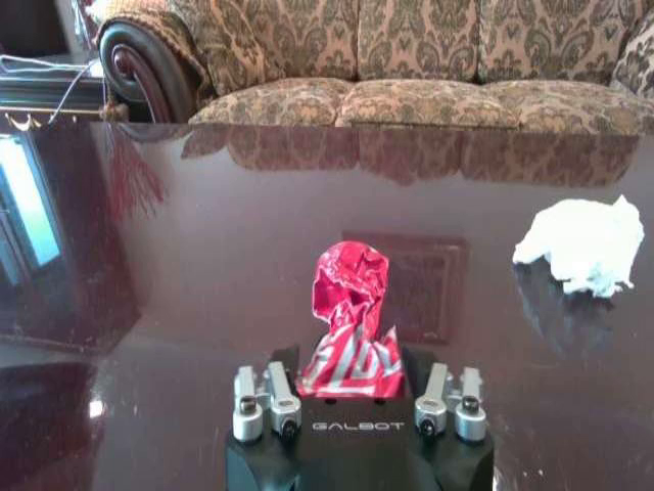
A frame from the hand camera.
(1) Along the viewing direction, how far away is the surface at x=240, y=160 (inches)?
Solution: 22.7 inches.
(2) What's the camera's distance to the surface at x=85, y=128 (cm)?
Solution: 75.6 centimeters.
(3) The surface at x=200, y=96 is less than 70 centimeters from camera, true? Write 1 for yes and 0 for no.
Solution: 0
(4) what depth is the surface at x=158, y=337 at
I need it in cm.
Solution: 26.9 centimeters.
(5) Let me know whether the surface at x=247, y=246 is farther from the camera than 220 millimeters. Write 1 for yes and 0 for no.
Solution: 1
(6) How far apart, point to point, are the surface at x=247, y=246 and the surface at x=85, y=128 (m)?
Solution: 0.640 meters.
